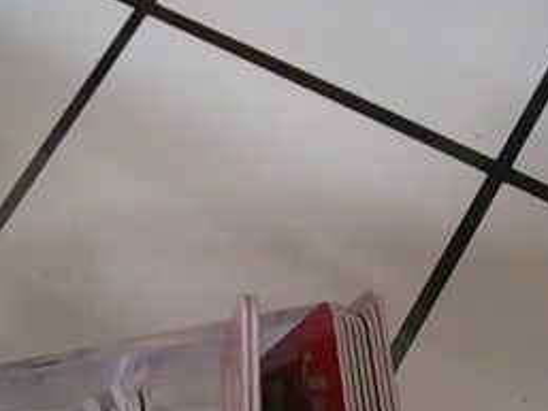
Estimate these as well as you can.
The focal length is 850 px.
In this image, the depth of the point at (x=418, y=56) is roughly 21.4 centimeters.
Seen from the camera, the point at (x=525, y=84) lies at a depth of 20.8 centimeters.
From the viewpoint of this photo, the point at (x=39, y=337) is 19.3 centimeters away.
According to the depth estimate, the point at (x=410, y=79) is 21.1 centimeters from the camera.
